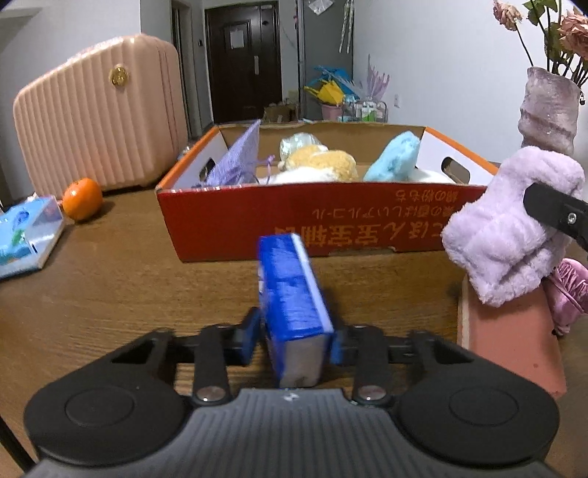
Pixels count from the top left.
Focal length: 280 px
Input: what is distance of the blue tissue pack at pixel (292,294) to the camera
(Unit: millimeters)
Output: about 121 millimeters
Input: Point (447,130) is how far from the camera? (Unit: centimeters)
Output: about 100.8 centimeters
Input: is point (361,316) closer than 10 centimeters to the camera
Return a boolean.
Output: false
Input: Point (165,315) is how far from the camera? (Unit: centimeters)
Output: about 18.2 centimeters
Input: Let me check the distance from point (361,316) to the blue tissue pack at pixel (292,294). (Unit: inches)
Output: about 3.1 inches
